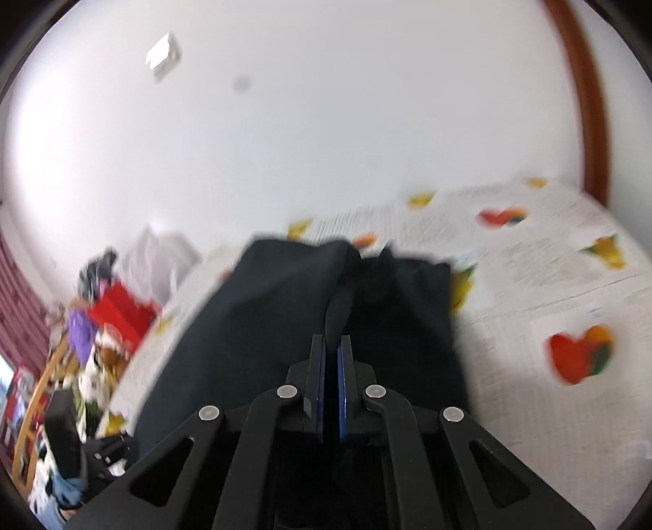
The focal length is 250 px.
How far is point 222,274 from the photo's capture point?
0.474m

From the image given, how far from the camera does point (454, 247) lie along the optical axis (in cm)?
29.0

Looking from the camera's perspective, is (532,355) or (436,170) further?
(436,170)

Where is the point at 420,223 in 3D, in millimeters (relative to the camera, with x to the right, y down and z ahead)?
(139, -85, 360)

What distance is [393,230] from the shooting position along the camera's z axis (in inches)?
14.60

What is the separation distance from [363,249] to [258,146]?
271 millimetres

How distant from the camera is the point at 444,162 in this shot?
0.375 metres

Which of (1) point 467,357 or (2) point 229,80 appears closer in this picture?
(1) point 467,357

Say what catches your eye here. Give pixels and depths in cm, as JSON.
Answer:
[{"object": "garment", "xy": [285, 309], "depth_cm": 17.9}]

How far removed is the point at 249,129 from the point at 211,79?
14.0cm

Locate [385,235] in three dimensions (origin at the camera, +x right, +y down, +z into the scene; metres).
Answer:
(0.084, -0.065, 0.369)

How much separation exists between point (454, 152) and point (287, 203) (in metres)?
0.329

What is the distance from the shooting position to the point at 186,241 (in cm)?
55.2

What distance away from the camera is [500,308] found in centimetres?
19.8

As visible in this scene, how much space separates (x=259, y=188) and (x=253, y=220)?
0.243ft

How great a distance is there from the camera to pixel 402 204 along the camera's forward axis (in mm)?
423

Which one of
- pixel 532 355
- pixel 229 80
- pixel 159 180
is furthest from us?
pixel 159 180

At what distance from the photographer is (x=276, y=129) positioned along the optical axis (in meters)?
0.378
